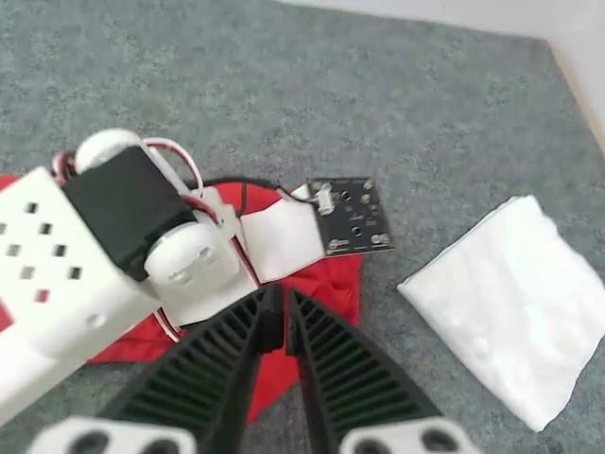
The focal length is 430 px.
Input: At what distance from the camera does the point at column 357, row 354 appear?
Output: Around 0.099 m.
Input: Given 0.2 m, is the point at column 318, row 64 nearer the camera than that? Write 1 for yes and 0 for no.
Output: 0
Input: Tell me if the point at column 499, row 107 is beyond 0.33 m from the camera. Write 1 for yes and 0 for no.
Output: 1
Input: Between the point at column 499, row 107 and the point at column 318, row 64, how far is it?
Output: Around 0.211 m.
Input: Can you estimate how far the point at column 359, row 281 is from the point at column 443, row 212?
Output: Around 0.114 m.
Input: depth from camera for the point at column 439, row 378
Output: Around 0.331 m.
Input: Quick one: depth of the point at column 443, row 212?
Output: Around 0.402 m.
